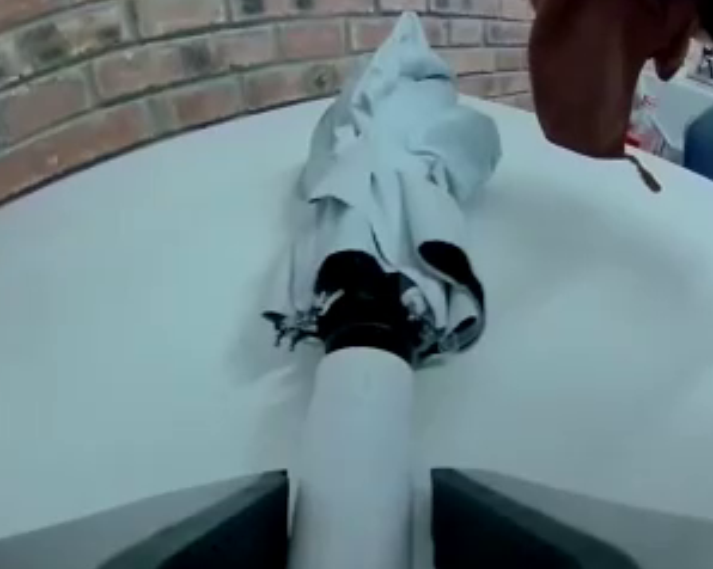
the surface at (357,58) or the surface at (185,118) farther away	the surface at (357,58)
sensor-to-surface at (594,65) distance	6.9 inches
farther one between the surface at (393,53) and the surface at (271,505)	the surface at (393,53)
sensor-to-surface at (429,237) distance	4.8 inches
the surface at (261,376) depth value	6.3 inches
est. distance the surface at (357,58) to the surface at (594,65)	18.4 inches
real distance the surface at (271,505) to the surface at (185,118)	19.5 inches
